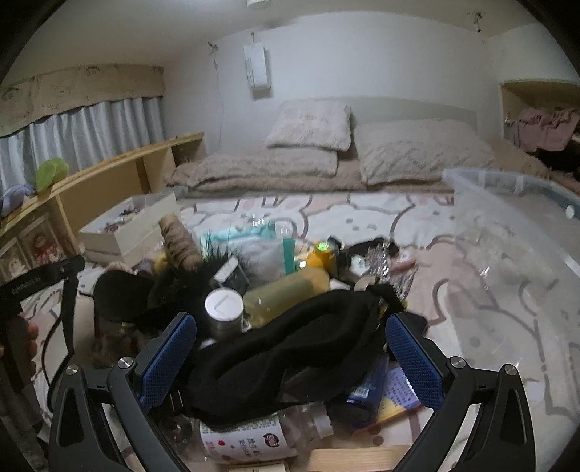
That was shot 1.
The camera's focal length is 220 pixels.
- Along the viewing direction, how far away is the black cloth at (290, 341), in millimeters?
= 188
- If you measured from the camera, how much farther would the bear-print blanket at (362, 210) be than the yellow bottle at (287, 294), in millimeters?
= 350
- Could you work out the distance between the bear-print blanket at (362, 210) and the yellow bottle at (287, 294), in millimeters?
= 439
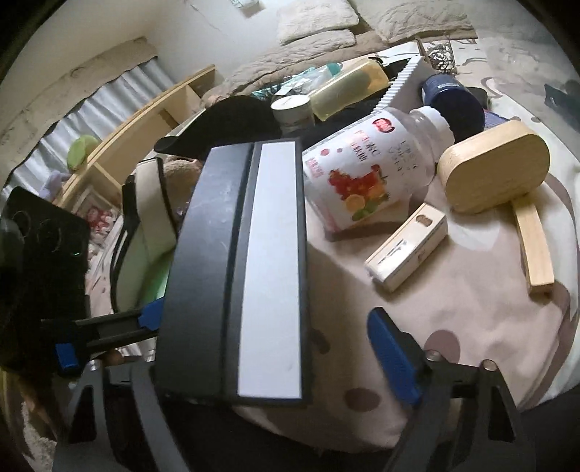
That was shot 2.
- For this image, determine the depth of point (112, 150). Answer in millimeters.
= 663
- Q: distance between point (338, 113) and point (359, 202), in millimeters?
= 139
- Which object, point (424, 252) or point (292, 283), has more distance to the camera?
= point (424, 252)
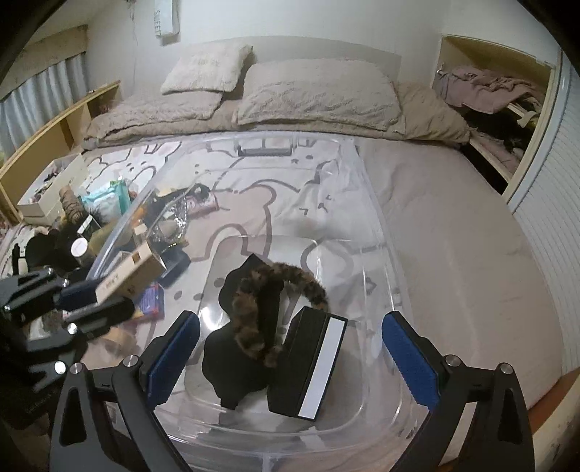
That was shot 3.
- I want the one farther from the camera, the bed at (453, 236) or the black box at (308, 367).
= bed
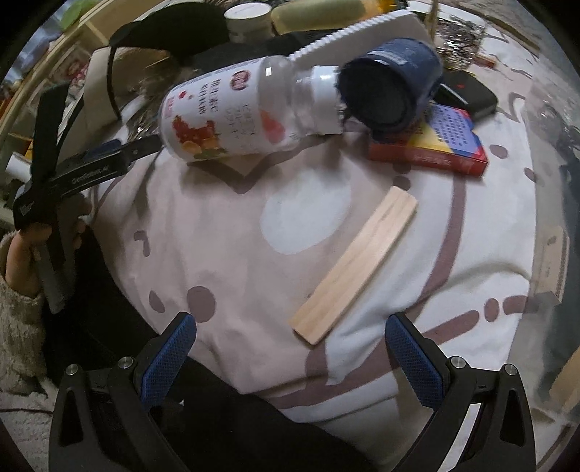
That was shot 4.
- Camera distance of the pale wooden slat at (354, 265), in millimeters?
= 111
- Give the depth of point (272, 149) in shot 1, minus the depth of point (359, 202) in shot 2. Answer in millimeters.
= 839
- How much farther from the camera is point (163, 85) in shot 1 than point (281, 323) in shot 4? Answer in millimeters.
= 1029
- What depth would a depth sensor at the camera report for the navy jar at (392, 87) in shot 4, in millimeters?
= 90
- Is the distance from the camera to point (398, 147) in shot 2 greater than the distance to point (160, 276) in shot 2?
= no
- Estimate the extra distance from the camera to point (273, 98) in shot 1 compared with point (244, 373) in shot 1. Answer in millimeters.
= 925
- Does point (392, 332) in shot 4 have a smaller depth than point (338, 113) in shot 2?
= yes
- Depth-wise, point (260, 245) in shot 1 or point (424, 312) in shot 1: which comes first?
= point (424, 312) in shot 1
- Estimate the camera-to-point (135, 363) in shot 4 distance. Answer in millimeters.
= 60
